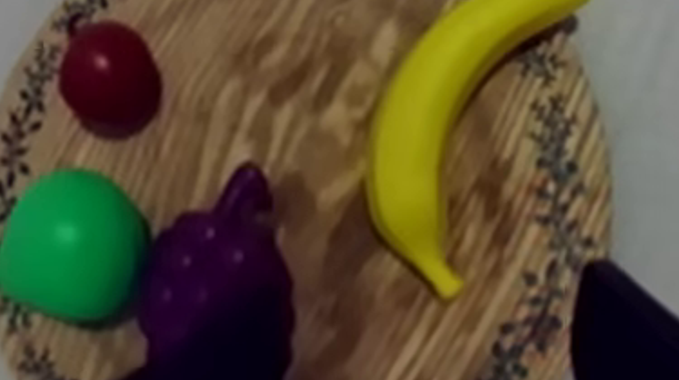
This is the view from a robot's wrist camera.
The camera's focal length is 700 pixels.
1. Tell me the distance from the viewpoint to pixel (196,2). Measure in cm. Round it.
38 centimetres.
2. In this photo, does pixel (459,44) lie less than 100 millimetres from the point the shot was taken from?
No.
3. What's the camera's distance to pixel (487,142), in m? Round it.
0.33 metres.
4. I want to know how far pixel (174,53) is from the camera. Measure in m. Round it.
0.37 metres.
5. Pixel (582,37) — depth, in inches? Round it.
13 inches.
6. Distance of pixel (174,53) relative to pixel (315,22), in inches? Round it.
3 inches.
